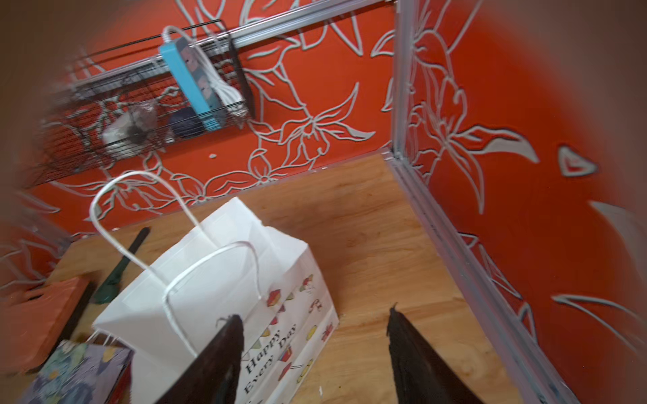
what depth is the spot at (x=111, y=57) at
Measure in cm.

50.5

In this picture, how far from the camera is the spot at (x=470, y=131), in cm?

40.9

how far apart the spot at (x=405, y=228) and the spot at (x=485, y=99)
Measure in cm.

28.8

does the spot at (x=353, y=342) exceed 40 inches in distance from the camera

No.

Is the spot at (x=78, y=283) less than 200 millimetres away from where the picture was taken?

No.

